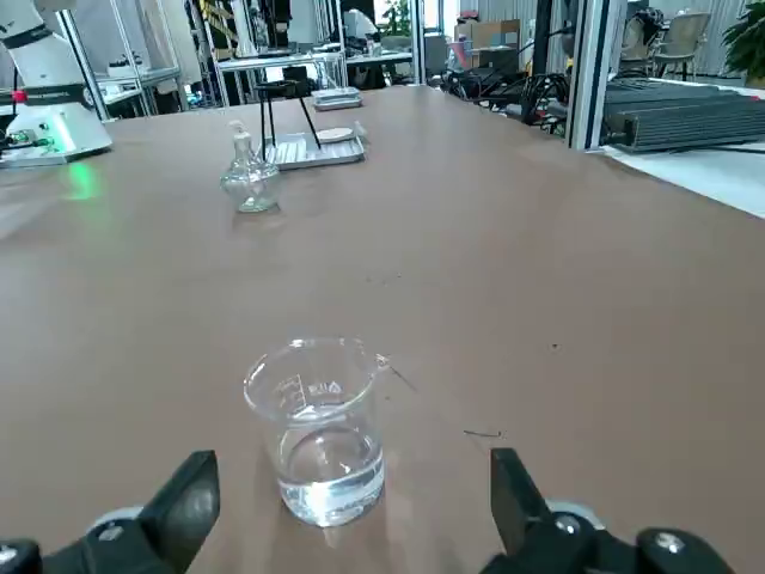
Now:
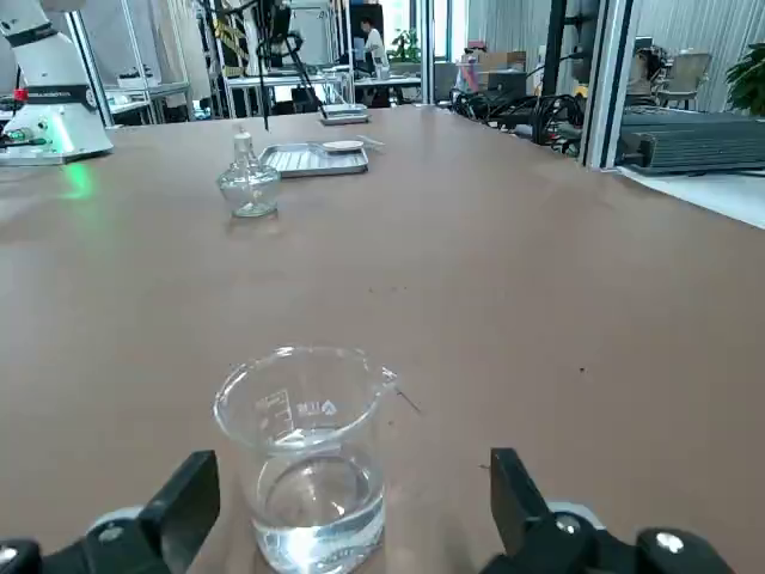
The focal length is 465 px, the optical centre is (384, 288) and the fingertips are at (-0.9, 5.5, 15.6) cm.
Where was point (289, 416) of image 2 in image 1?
[302, 396]
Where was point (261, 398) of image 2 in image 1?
[279, 382]
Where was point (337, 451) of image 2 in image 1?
[343, 422]
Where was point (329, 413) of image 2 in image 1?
[335, 391]
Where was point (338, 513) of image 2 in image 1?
[346, 471]
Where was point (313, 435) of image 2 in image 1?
[323, 410]
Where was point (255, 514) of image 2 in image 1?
[279, 474]
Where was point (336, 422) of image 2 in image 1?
[341, 399]
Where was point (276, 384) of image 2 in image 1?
[291, 370]
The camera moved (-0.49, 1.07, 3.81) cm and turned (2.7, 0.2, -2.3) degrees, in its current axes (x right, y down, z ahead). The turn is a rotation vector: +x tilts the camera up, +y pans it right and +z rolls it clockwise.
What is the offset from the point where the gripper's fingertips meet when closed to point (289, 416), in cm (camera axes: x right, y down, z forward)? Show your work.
In image 1: (302, 396)
Lens distortion: small
Without the rotation = (302, 396) rotated by (-2.7, -0.2, 2.3) degrees = (295, 416)
Shift in x = 295 - 289 = 6 px, too small to triangulate
Depth: about 19.1 cm
Right of the camera = (x - centre x) * depth / focal length = (289 - 384) * 19.1 / 465 = -3.9 cm
Down from the camera = (y - centre y) * depth / focal length = (416 - 288) * 19.1 / 465 = 5.3 cm
From the fingertips = (right, down, depth) - fingertips = (-3.9, 5.3, 19.1) - (-0.9, 5.5, 15.6) = (-3.0, -0.2, 3.5) cm
Between the fingers? no
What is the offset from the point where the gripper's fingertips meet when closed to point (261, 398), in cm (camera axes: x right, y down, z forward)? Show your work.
In image 1: (279, 382)
Lens distortion: small
Without the rotation = (279, 382) rotated by (-2.7, -0.2, 2.3) degrees = (272, 401)
Shift in x = 272 - 261 = 11 px
Pixels from centre = 272 - 384 = -112 px
Depth = (focal length * move right - pixels from centre * move ahead) / shift = (465 * (-0.49) - (-112) * 3.81) / 11 = (-227.85 - (-426.72)) / 11 = 198.87 / 11 = 18.1 cm
Right of the camera = (x - centre x) * depth / focal length = (261 - 384) * 18.1 / 465 = -4.8 cm
Down from the camera = (y - centre y) * depth / focal length = (398 - 288) * 18.1 / 465 = 4.3 cm
From the fingertips = (right, down, depth) - fingertips = (-4.8, 4.3, 18.1) - (-0.9, 5.5, 15.6) = (-3.9, -1.2, 2.5) cm
Between the fingers? no
